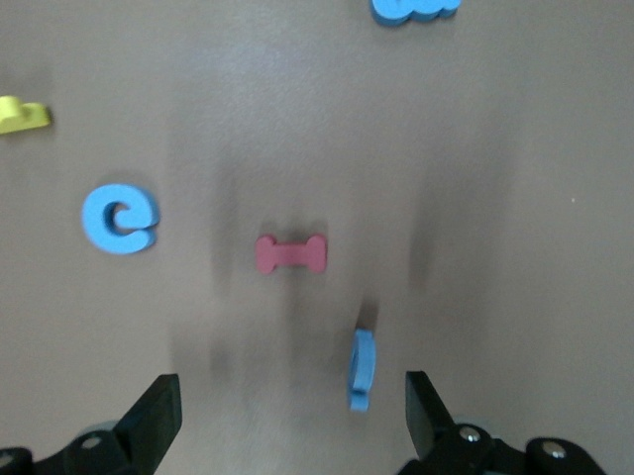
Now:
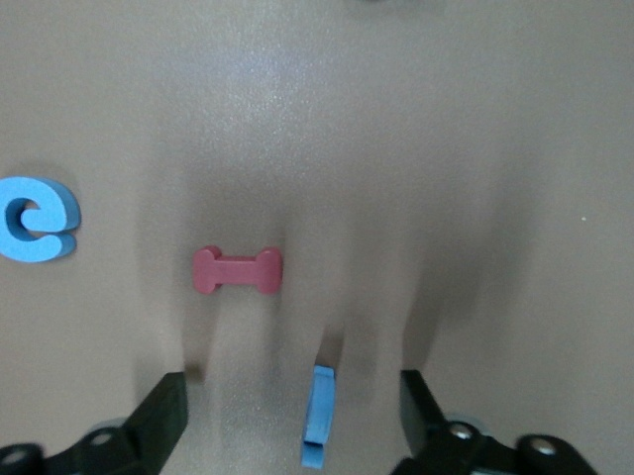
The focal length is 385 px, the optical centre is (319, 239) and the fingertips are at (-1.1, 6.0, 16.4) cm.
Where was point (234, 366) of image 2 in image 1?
[290, 333]
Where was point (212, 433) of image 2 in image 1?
[271, 390]
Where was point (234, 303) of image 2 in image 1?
[288, 280]
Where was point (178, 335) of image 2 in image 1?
[244, 309]
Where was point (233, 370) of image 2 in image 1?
[289, 336]
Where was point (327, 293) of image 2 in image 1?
[363, 270]
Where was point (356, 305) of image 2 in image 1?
[387, 279]
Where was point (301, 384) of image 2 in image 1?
[344, 346]
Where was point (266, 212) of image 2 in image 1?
[312, 205]
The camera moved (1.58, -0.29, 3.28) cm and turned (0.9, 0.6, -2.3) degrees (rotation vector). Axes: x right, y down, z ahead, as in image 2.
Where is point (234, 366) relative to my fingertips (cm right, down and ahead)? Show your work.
Match in image 1: (290, 333)
Lens distortion: small
Corrected for the turn = (290, 333) rotated by (-0.9, -0.6, 2.3) degrees = (282, 338)
Parallax in x = 282 − 234 = 48 px
Pixels from centre = 282 − 319 = -37 px
Depth = (focal length × move right − pixels from centre × move ahead) ÷ parallax = (385 × 1.58 − (-37) × 3.28) ÷ 48 = (608.3 − (-121.36)) ÷ 48 = 729.66 ÷ 48 = 15.2 cm
Right of the camera = (x − centre x) × depth ÷ focal length = (234 − 319) × 15.2 ÷ 385 = -3.4 cm
Down from the camera = (y − centre y) × depth ÷ focal length = (366 − 239) × 15.2 ÷ 385 = 5.0 cm
From the fingertips = (right, down, depth) − fingertips = (-3.4, 5.0, 15.2) − (-1.1, 6.0, 16.4) = (-2.3, -1.0, -1.2) cm
Between the fingers? maybe
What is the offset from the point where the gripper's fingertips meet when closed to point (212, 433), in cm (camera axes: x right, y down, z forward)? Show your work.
Match in image 1: (271, 390)
Lens distortion: small
Corrected for the turn = (271, 390) rotated by (-0.9, -0.6, 2.3) degrees = (260, 395)
Parallax in x = 260 − 212 = 48 px
Pixels from centre = 260 − 319 = -59 px
Depth = (focal length × move right − pixels from centre × move ahead) ÷ parallax = (385 × 1.58 − (-59) × 3.28) ÷ 48 = (608.3 − (-193.52)) ÷ 48 = 801.82 ÷ 48 = 16.7 cm
Right of the camera ≈ -4.7 cm
Down from the camera ≈ 8.6 cm
From the fingertips = (right, down, depth) − fingertips = (-4.7, 8.6, 16.7) − (-1.1, 6.0, 16.4) = (-3.6, 2.6, 0.3) cm
Between the fingers? no
